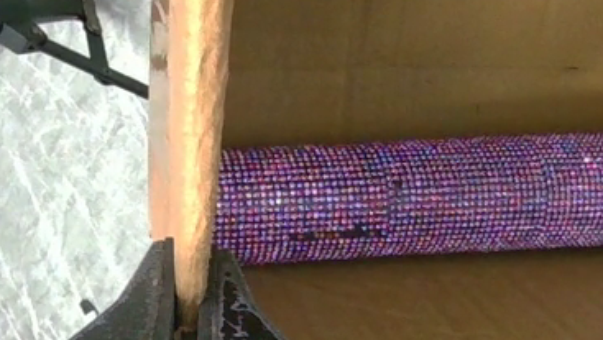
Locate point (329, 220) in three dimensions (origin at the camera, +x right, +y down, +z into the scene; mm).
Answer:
(8, 16, 220)

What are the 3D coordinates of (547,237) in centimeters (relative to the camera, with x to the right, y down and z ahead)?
(8.3, 2.3, 24.9)

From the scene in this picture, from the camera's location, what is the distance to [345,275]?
0.238 meters

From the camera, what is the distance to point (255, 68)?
9.18 inches

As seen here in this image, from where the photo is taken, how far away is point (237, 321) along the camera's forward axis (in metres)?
0.098

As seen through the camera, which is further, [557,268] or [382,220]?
[557,268]

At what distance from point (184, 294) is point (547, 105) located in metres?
0.201

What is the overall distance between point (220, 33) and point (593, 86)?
21.3cm

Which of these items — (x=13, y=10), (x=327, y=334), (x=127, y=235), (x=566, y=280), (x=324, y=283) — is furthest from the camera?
(x=127, y=235)

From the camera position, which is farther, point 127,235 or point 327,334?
point 127,235

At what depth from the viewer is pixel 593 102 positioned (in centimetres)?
27.8

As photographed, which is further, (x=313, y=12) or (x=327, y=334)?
(x=313, y=12)

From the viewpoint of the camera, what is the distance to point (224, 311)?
4.00 inches

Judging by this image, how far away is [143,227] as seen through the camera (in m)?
0.425

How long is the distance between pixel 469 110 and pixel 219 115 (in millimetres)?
174

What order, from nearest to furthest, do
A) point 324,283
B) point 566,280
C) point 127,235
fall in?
1. point 324,283
2. point 566,280
3. point 127,235

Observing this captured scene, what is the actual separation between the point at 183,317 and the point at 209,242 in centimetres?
1.3

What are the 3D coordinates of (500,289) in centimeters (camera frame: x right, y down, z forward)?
(6.5, 4.0, 24.3)

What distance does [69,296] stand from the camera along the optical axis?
1.505 feet

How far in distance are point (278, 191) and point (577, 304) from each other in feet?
0.351

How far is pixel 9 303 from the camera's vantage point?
1.573 ft

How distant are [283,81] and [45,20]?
17.0 centimetres

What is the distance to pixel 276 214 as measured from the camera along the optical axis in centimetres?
21.6
